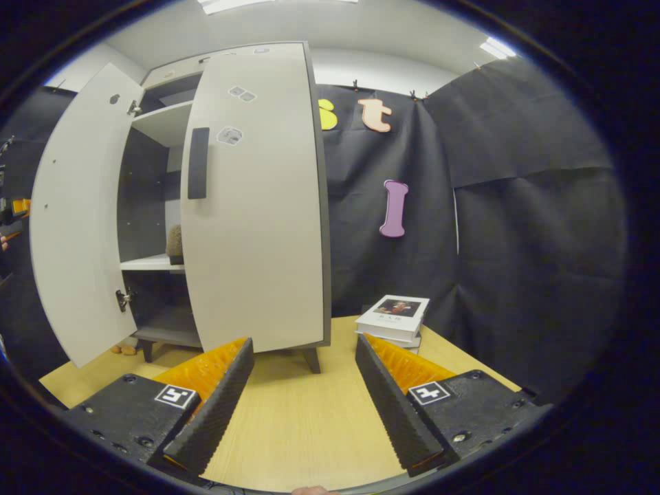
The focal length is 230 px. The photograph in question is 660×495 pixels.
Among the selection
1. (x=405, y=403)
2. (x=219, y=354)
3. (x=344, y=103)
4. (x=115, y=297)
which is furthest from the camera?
(x=344, y=103)

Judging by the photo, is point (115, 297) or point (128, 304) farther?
point (128, 304)

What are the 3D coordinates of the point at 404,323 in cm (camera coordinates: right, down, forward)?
(21.7, 23.8, 56.3)

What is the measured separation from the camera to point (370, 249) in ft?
3.216

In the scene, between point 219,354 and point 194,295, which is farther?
point 194,295

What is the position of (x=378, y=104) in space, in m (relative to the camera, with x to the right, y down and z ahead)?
(0.300, -0.871, 0.934)

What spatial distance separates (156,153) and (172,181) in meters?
0.134

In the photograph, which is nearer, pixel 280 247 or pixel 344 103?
pixel 280 247

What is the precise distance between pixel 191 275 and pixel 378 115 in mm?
1150

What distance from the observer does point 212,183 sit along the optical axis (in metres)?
0.321

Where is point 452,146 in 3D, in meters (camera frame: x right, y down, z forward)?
(0.655, -0.583, 0.897)

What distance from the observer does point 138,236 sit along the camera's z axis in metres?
0.433

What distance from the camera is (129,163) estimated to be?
1.171 feet

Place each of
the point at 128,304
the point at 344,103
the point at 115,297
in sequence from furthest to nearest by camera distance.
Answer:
the point at 344,103, the point at 128,304, the point at 115,297

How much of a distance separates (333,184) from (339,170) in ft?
0.260

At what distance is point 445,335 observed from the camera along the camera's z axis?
1.048m

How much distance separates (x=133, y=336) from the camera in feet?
1.056

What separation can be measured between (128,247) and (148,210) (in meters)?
0.168

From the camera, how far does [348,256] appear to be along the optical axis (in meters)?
0.972

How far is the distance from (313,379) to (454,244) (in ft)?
3.156

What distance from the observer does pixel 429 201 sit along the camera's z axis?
38.48 inches

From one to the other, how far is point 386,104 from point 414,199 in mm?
625

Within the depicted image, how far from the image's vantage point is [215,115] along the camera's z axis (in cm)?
30.1
